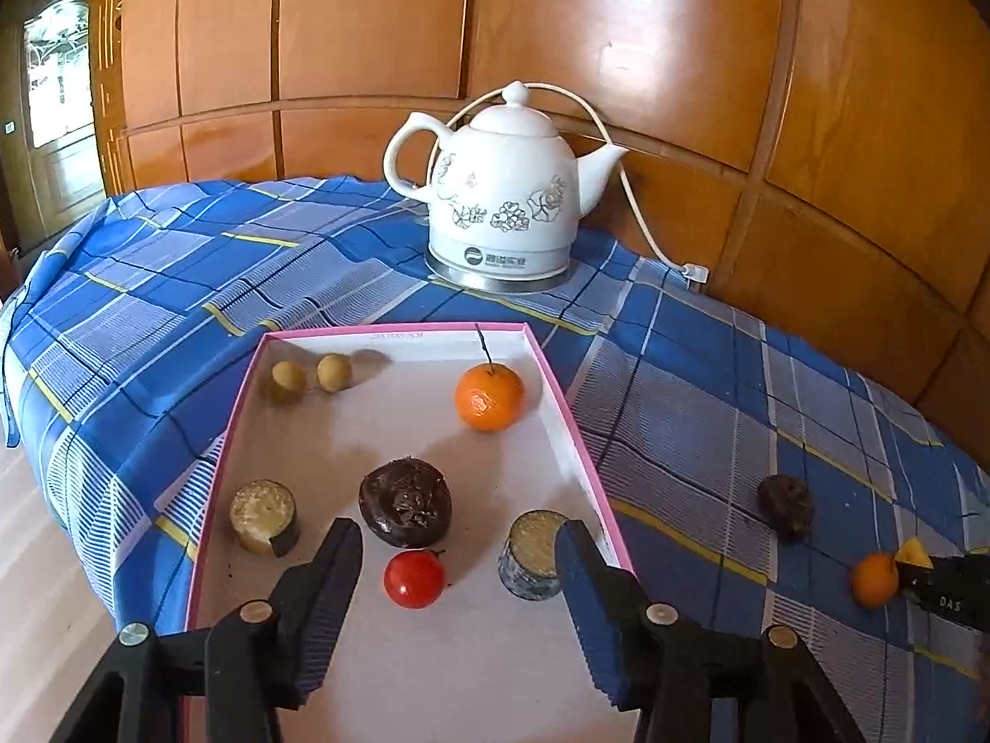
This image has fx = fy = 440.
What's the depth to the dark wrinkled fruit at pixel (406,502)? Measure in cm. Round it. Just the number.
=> 19
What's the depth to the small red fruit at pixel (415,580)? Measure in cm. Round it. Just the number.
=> 17
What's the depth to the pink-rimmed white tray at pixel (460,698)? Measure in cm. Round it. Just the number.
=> 15
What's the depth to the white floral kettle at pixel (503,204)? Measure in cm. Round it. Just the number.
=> 34
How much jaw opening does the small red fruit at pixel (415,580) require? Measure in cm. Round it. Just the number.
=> 3
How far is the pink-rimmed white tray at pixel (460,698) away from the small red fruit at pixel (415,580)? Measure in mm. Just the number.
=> 56
